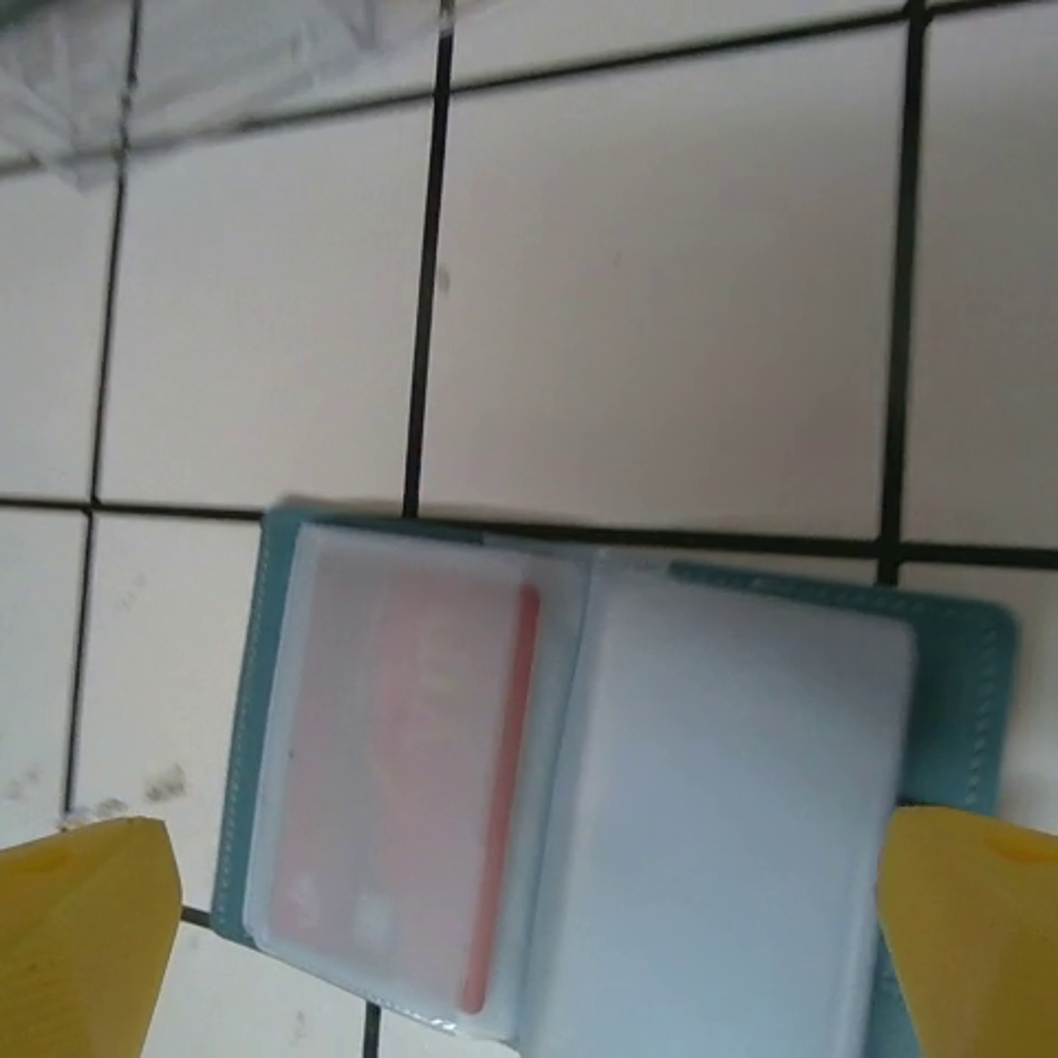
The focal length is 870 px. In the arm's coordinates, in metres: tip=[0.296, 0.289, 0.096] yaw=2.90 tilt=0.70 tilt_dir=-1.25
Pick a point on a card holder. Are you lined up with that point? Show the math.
Card holder: pixel (616, 796)
Going straight down, the gripper lands at: (682, 768)
Gap right in the picture ≈ -0.013 m
Gap up in the picture ≈ -0.006 m
Picture right, in the arm's axes = (cos(yaw), sin(yaw)) = (cos(2.90), sin(2.90)) = (-0.971, 0.239)
Picture up, in the arm's axes = (-sin(yaw), cos(yaw)) = (-0.239, -0.971)
Move = gap right × picture right + gap up × picture up = -0.013 × (-0.971, 0.239) + (-0.006) × (-0.239, -0.971) = (0.014, 0.003) m
Target = tip + move = (0.296, 0.289) + (0.014, 0.003) = (0.310, 0.292) m
Distance to move = √(0.014² + 0.003²) = 0.014 m
Lined up (within 0.02 m)? 0.014 < 0.02, so yes
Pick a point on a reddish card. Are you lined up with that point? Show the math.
Reddish card: pixel (411, 796)
Going straight down, the gripper lands at: (682, 768)
Gap right in the picture ≈ -0.058 m
Gap up in the picture ≈ -0.008 m
Picture right, in the arm's axes = (cos(yaw), sin(yaw)) = (cos(2.90), sin(2.90)) = (-0.971, 0.239)
Picture up, in the arm's axes = (-sin(yaw), cos(yaw)) = (-0.239, -0.971)
Move = gap right × picture right + gap up × picture up = -0.058 × (-0.971, 0.239) + (-0.008) × (-0.239, -0.971) = (0.058, -0.006) m
Target = tip + move = (0.296, 0.289) + (0.058, -0.006) = (0.354, 0.283) m
Distance to move = √(0.058² + (-0.006)²) = 0.058 m
Lined up (within 0.02 m)? 0.058 ≥ 0.02, so no
